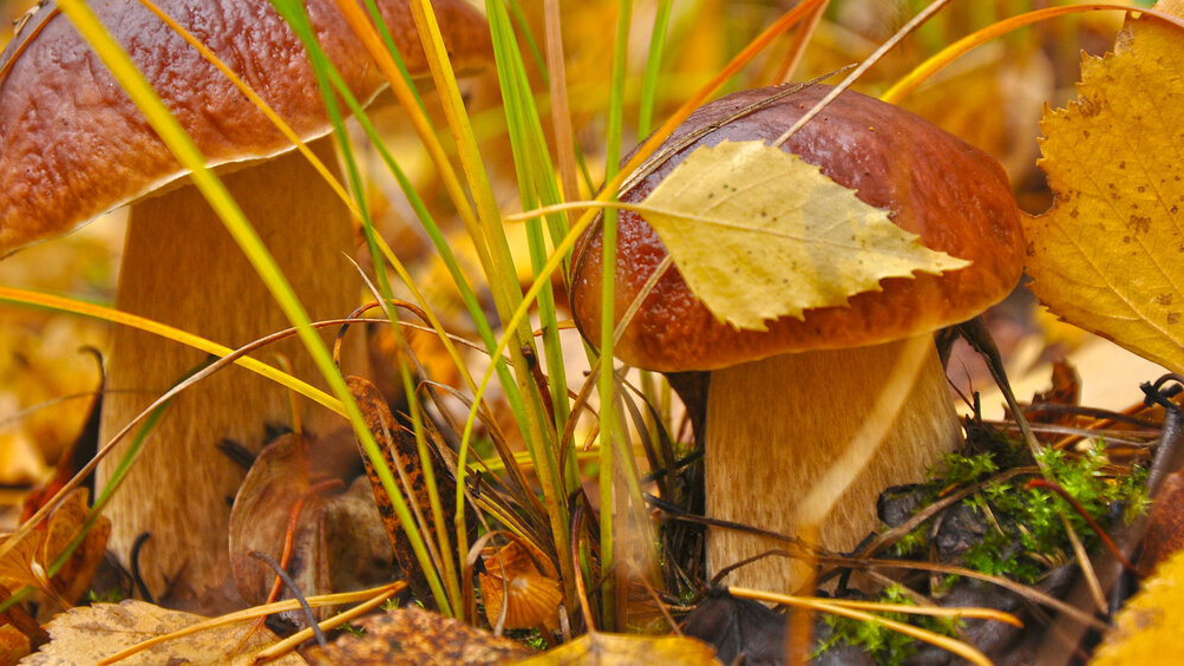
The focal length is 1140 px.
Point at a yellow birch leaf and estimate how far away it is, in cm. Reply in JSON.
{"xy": [776, 234], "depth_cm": 12.7}
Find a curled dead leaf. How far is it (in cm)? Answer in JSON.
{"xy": [518, 587], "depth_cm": 14.9}
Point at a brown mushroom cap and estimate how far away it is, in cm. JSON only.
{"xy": [92, 124], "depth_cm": 17.3}
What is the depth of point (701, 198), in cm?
12.8
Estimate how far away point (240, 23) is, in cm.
17.9
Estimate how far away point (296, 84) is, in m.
0.18
